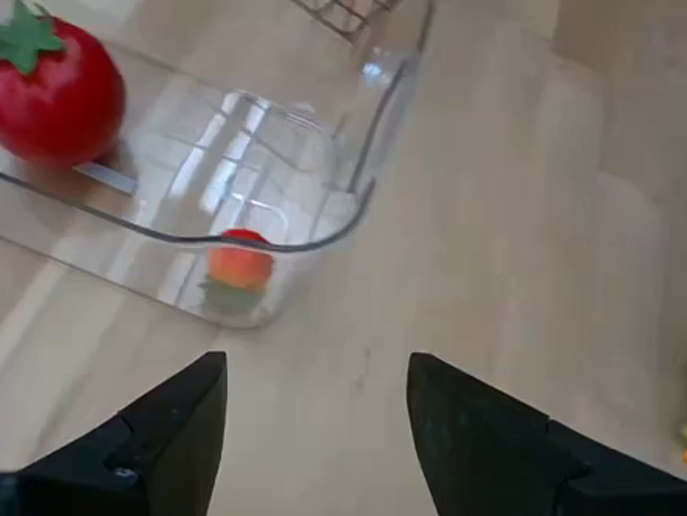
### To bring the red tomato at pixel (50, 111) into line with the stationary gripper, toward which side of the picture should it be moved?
right

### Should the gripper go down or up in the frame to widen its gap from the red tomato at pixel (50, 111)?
down

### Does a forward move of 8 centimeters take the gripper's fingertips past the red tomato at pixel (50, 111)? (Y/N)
N.

